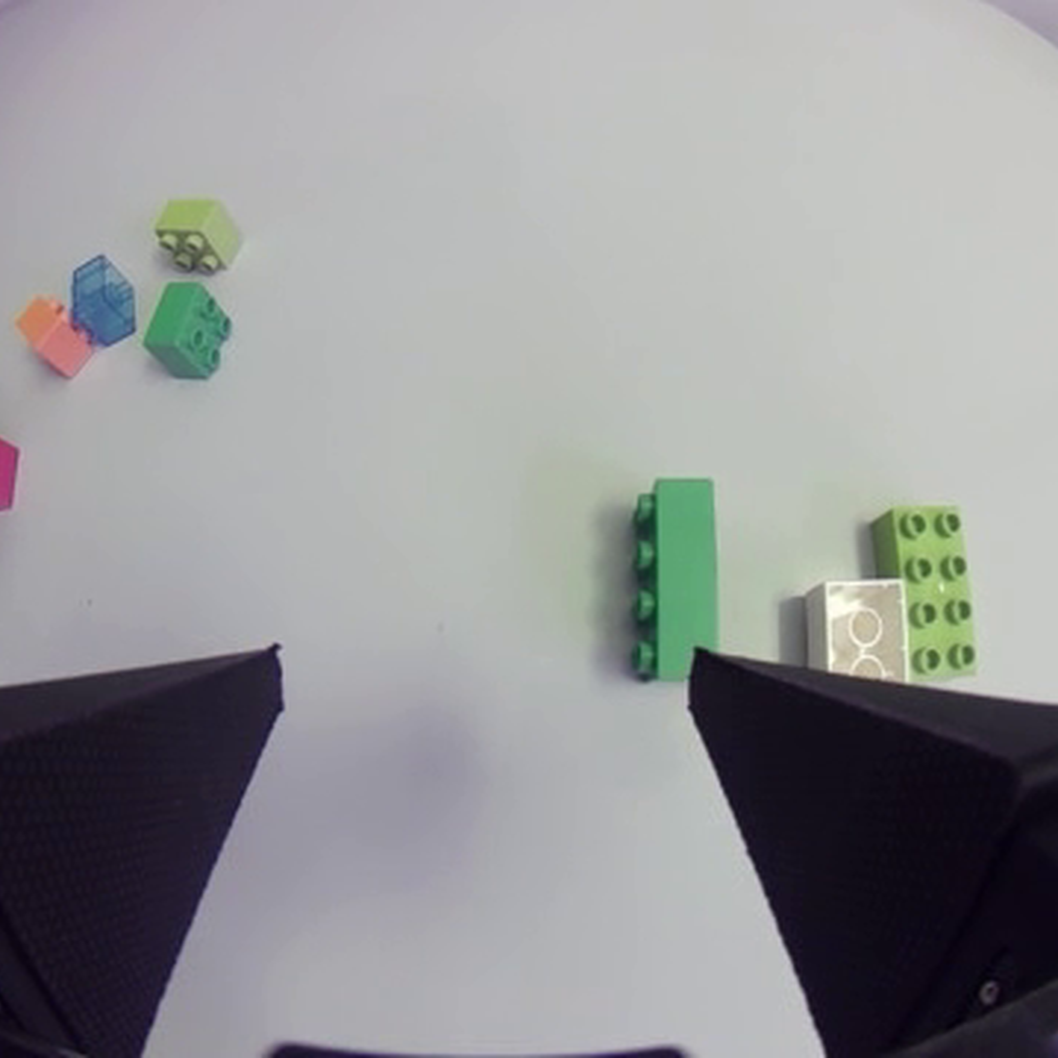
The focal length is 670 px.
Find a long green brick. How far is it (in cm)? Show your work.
Pixel: (683, 574)
Endpoints: (675, 480), (675, 680)
Apparent size = 680 - 480 = 200 px
Real size ≈ 6.1 cm
Distance = focal length · real size / apparent size = 670 · 6.1 / 200 = 20.4 cm
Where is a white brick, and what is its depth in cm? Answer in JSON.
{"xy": [859, 624], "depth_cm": 19.6}
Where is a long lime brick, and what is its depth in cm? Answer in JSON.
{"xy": [933, 577], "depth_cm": 19.6}
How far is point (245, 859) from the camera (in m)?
0.207
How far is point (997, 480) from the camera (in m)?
0.223
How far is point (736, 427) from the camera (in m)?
0.241
